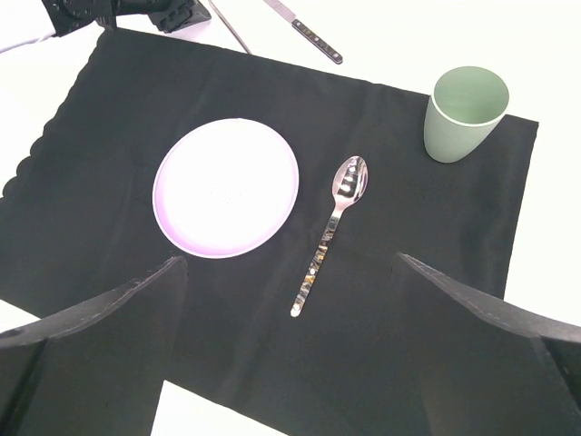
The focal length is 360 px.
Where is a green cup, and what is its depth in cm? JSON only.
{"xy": [468, 99], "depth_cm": 40.5}
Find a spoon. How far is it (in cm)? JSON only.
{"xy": [349, 182], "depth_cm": 44.0}
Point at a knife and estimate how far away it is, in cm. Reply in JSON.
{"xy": [285, 13], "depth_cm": 57.9}
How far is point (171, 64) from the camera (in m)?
0.582
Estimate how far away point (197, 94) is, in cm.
55.1
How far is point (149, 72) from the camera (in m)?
0.584
